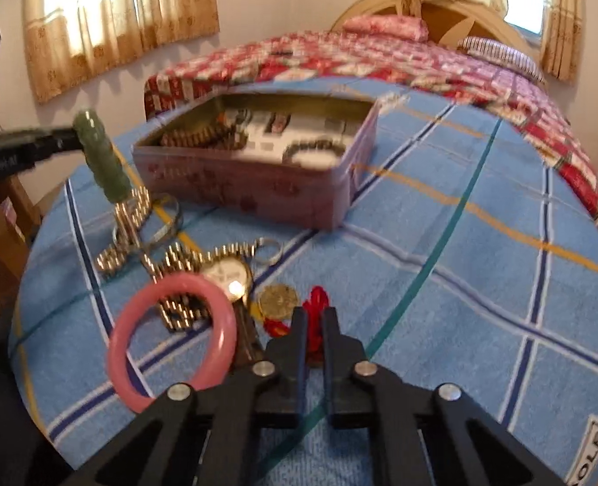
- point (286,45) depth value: 40.1 in
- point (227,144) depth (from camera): 10.5 in
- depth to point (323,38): 48.8 in
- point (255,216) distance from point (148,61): 83.1 in
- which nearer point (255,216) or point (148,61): point (255,216)
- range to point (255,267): 6.5 in
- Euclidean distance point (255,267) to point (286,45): 49.7 in
